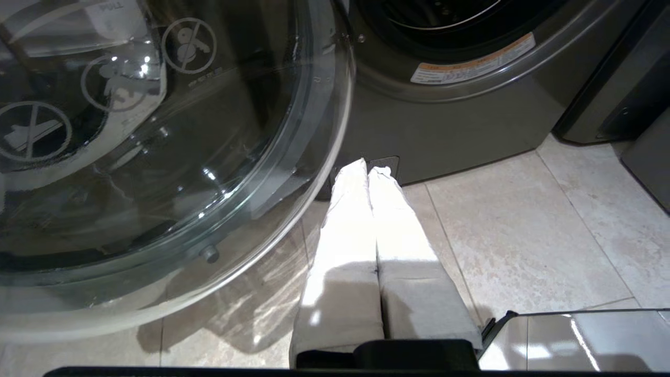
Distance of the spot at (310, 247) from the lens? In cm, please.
Around 83.4 centimeters.
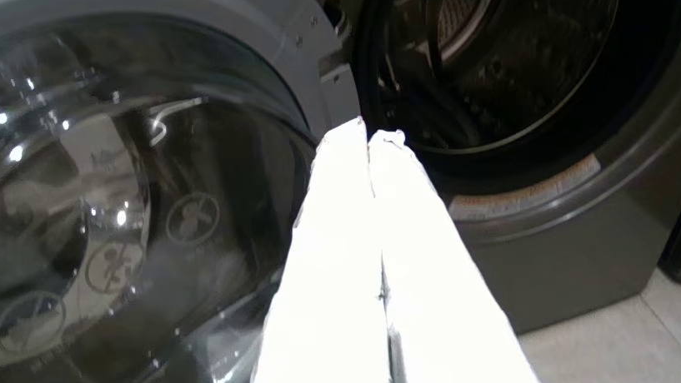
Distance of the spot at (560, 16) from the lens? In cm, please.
Around 99.4 centimeters.
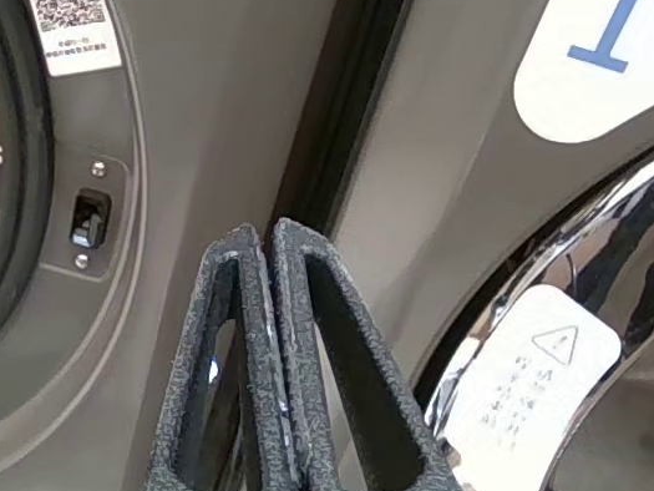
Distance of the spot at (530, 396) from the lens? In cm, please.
Around 42.2 centimeters.
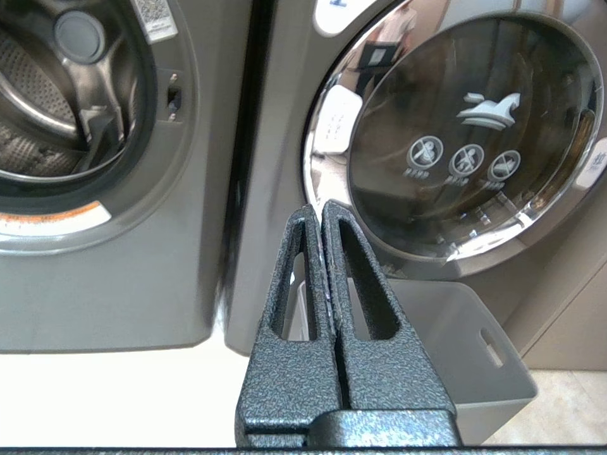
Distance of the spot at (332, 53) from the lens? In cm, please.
Around 57.6 centimeters.
